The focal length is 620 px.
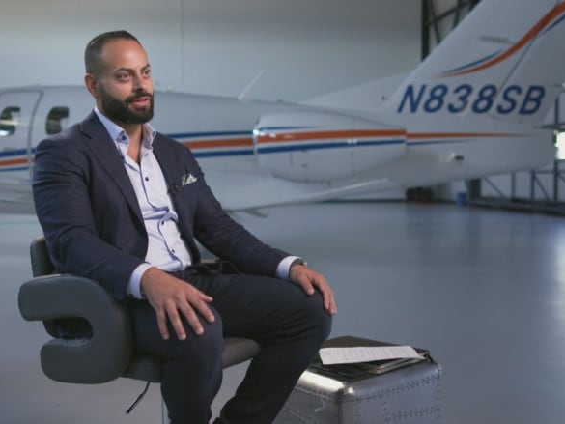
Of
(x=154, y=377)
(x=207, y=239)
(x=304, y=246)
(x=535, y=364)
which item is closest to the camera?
(x=154, y=377)

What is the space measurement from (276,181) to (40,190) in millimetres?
5890

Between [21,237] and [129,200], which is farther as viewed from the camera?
[21,237]

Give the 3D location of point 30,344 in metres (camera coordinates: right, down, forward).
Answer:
(-1.54, 0.81, 3.71)

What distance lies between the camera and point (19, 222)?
40.8 ft

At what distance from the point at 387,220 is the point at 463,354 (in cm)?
958

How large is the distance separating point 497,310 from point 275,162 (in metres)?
3.32

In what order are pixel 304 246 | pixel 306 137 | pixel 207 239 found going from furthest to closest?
pixel 304 246 > pixel 306 137 > pixel 207 239

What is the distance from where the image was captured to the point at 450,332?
13.2 ft

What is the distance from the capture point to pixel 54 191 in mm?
1792

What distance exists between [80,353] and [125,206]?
46 cm

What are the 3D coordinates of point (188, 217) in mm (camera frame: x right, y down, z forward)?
(-315, 19, 2069)

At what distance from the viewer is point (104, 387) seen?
2968 millimetres

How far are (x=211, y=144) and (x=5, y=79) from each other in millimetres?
11119

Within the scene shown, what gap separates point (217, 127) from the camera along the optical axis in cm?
761

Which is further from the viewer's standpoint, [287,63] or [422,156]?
[287,63]

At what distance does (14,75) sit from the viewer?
1624cm

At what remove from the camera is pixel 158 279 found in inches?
63.6

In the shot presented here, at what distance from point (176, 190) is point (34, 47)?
16223 millimetres

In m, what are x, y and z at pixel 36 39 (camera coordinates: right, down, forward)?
(-6.62, -4.65, 16.36)

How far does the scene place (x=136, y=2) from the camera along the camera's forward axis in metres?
16.8

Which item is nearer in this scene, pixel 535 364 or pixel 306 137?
pixel 535 364

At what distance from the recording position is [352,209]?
666 inches
